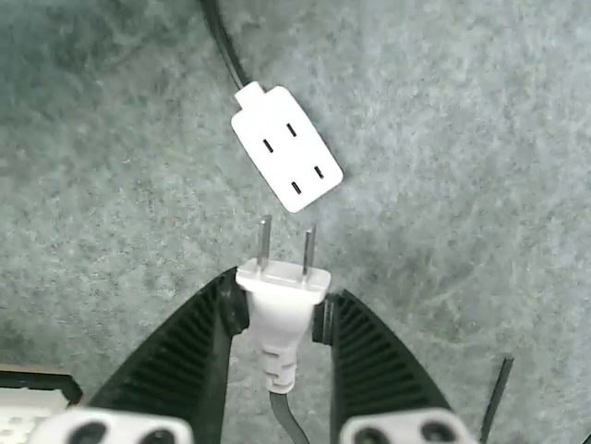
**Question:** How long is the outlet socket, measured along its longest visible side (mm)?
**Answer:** 55mm

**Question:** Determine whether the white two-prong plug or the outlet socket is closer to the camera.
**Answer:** the white two-prong plug

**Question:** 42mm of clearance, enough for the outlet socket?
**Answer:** yes

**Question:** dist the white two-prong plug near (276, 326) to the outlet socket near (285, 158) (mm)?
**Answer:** 79mm

